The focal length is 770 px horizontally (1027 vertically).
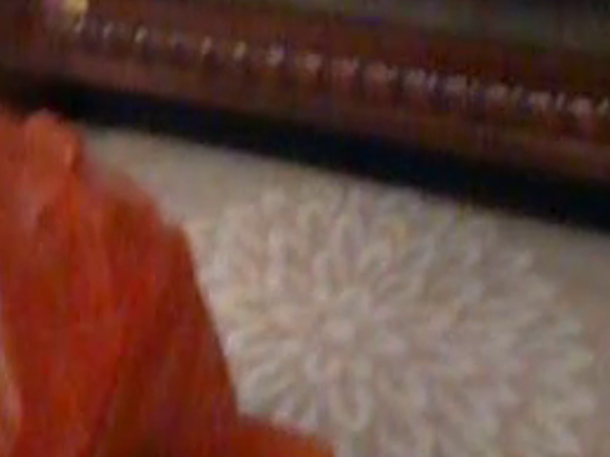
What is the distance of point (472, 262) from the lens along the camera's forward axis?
2.590 ft

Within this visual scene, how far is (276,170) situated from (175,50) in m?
0.162

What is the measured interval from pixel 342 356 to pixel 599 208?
1.186 ft

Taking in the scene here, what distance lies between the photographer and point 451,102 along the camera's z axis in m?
0.757

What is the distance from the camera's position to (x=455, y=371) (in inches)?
26.24

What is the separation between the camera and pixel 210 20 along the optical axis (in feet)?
2.726

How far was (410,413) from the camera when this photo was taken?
0.627m

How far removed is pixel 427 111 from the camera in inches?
30.23

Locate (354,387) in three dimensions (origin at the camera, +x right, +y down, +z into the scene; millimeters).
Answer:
(43, 103, 650)

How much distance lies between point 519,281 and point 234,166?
360 millimetres

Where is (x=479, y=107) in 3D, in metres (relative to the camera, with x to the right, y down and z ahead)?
(0.168, -0.086, 0.749)

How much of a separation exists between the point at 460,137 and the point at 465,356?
6.79 inches

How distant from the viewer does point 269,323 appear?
28.26 inches

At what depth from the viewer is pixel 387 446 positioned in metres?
0.600

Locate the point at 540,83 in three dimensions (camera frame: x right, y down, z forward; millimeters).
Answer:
(220, -100, 726)

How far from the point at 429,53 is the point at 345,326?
217mm

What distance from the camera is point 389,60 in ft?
2.533

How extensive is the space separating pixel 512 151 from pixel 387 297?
0.160 metres
